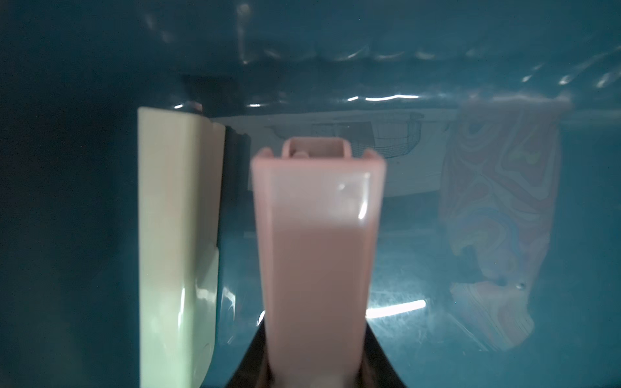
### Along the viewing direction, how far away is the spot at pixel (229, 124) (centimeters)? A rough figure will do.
12 centimeters, roughly.

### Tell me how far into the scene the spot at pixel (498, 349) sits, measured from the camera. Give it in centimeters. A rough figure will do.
Estimated at 14 centimeters.

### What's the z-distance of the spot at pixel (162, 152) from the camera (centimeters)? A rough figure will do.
The camera is 10 centimeters from the spot at pixel (162, 152).

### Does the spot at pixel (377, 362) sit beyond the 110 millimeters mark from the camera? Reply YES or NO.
NO

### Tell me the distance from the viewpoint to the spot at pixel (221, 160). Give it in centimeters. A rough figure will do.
Roughly 12 centimeters.

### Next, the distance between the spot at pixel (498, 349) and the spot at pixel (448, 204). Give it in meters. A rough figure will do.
They're about 0.10 meters apart.

